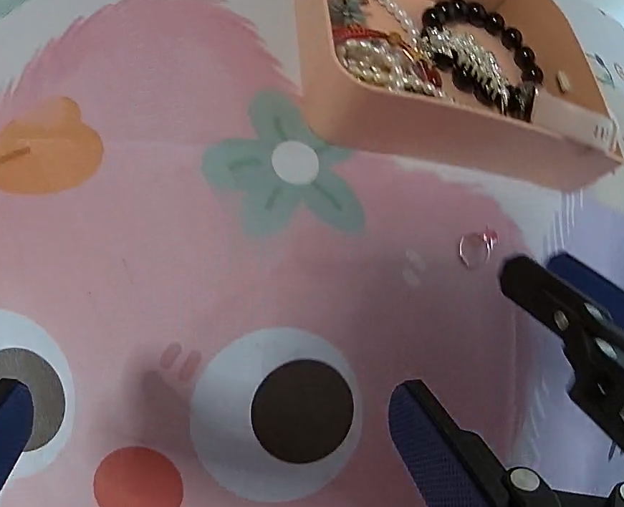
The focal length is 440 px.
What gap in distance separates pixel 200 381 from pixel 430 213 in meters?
0.127

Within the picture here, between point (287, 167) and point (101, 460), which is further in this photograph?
point (287, 167)

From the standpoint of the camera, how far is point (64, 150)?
6.40 inches

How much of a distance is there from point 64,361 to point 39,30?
0.168 m

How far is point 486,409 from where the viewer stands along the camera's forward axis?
18.7cm

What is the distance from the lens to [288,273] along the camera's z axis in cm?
17.6

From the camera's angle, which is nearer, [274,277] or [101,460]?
[101,460]

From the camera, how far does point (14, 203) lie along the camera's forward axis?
15.1cm

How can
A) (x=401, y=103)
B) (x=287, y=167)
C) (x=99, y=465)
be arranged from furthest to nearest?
(x=287, y=167)
(x=401, y=103)
(x=99, y=465)

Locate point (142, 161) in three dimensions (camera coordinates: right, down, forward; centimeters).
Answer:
(-6.9, -3.9, 17.1)

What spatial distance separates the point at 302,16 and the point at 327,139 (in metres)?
0.068

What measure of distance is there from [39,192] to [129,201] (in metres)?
0.040

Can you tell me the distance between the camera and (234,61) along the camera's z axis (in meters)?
0.197

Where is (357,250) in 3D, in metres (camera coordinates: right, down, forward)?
(0.019, -0.001, 0.188)

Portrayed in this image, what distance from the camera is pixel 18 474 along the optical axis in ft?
0.410

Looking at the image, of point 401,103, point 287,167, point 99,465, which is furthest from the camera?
point 287,167

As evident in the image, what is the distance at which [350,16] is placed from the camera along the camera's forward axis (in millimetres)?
215

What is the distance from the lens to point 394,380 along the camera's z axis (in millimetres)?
178

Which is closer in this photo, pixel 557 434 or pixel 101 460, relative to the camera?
pixel 101 460

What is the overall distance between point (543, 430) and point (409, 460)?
13.9 cm

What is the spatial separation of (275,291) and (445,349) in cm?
8.1

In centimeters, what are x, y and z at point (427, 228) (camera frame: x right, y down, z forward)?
(5.4, -1.1, 20.1)

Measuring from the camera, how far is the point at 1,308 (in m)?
0.139
